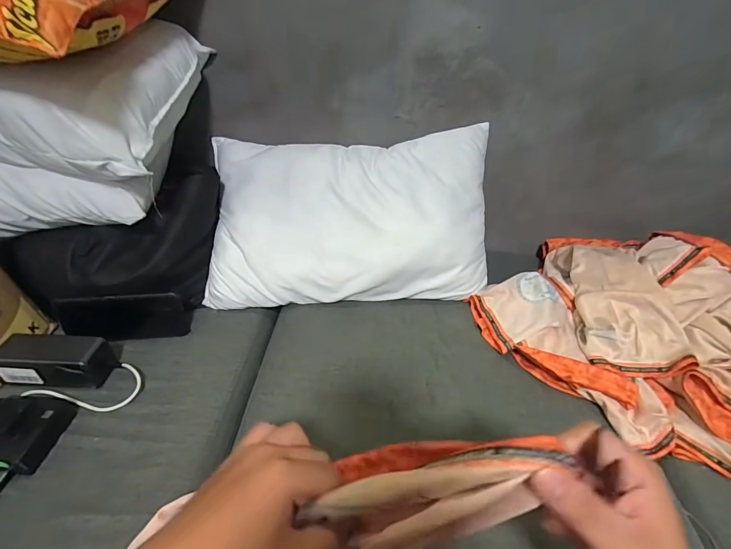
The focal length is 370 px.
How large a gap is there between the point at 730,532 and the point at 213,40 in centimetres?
96.2

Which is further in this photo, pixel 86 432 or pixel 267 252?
pixel 267 252

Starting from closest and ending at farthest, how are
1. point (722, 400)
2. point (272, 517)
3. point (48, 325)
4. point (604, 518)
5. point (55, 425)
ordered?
point (604, 518) → point (272, 517) → point (55, 425) → point (722, 400) → point (48, 325)

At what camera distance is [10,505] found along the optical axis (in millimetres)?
378

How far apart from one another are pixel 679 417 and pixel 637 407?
2.38 inches

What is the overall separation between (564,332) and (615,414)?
0.14m

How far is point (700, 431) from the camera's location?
0.47 metres

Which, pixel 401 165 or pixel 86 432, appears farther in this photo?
pixel 401 165

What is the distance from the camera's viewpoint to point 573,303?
626 millimetres

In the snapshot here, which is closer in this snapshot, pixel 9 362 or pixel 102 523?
pixel 102 523

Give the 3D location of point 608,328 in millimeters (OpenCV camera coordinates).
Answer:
(363, 81, 547)

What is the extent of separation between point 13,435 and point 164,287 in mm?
238

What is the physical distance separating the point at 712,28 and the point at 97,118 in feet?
3.06

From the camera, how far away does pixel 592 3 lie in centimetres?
55.9

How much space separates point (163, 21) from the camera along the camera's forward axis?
0.55 m

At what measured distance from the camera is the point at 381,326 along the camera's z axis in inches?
22.98

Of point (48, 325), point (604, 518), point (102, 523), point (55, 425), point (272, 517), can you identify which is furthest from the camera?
point (48, 325)

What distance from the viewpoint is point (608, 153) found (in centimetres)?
76.6

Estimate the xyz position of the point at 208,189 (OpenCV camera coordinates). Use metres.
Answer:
(-0.261, -0.142, 0.608)

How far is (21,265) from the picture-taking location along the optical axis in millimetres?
541

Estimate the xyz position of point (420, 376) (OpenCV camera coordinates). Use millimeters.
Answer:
(79, 146, 525)

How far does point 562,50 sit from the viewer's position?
0.60 m

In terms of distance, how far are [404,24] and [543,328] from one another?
0.53m
